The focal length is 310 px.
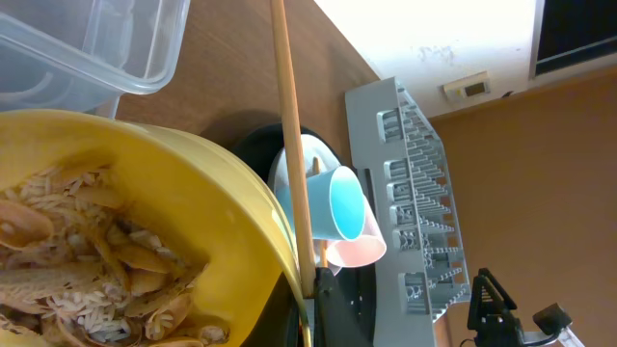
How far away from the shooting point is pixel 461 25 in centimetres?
70.0

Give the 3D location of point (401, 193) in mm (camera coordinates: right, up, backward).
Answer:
(158, -32, -536)

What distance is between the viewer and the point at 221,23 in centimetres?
34.9

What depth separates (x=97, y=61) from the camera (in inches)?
4.85

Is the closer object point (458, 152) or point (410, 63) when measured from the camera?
point (410, 63)

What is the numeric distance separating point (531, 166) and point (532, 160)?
0.02 metres

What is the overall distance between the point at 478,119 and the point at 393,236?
0.75m

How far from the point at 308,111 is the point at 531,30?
637 mm

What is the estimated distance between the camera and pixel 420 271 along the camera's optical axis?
1.608 ft

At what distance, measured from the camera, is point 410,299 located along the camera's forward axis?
490 mm

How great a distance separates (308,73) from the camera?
1.661 ft

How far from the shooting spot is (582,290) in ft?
2.73

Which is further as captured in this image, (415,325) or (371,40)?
(371,40)

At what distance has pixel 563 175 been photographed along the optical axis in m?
0.91

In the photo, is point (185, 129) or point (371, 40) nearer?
point (185, 129)

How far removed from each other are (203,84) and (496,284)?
1.858 feet

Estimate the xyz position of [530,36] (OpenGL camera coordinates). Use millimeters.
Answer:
(540, 338, -755)

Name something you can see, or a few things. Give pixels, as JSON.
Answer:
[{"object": "bowl", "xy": [174, 193]}]
